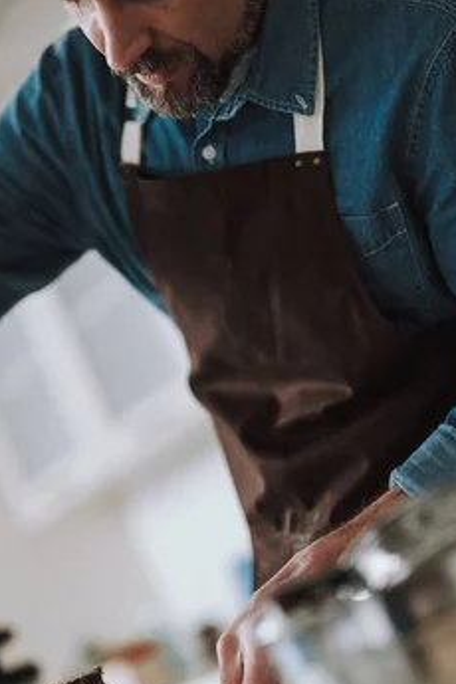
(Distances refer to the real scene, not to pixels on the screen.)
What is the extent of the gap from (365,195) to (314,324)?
0.16 metres

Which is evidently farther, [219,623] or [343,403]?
[219,623]

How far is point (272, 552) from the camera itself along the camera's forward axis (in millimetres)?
1586

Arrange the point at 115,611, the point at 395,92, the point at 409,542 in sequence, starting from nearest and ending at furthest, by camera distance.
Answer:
1. the point at 409,542
2. the point at 395,92
3. the point at 115,611

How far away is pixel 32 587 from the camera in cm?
549

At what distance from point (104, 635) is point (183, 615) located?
14.0 inches

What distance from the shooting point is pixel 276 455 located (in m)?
1.57

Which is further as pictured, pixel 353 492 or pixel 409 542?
pixel 353 492

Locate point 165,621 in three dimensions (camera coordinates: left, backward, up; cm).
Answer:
(24, -548, -106)

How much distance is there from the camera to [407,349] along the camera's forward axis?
1.51 meters

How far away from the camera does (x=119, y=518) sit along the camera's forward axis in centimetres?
581

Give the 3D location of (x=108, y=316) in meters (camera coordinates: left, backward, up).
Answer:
(0.40, -4.78, 0.09)

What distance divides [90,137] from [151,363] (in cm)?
295

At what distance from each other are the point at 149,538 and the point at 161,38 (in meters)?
4.47

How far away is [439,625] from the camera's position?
717 millimetres

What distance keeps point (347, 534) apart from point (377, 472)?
37 cm

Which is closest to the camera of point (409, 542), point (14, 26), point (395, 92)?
point (409, 542)

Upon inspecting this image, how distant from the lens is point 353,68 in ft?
4.73

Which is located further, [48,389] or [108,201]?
[48,389]

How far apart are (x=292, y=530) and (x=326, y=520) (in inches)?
2.2

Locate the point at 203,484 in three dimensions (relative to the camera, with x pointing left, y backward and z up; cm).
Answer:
(9, -529, -52)

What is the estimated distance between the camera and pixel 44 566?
5537mm

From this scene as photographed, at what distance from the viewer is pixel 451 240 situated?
1.38 meters
